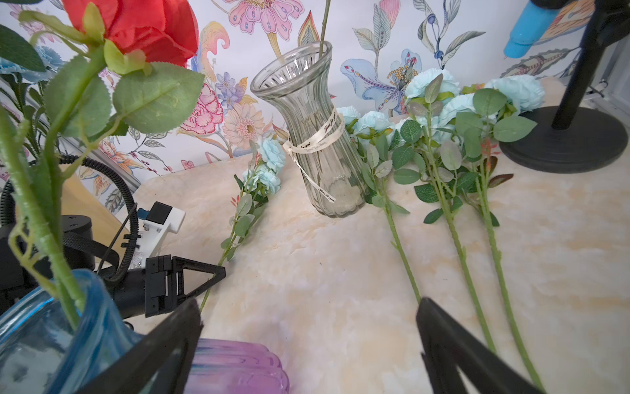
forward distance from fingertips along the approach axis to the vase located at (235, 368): 4 centimeters.
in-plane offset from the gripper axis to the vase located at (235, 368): Left by 6 centimeters, then down by 12 centimeters.
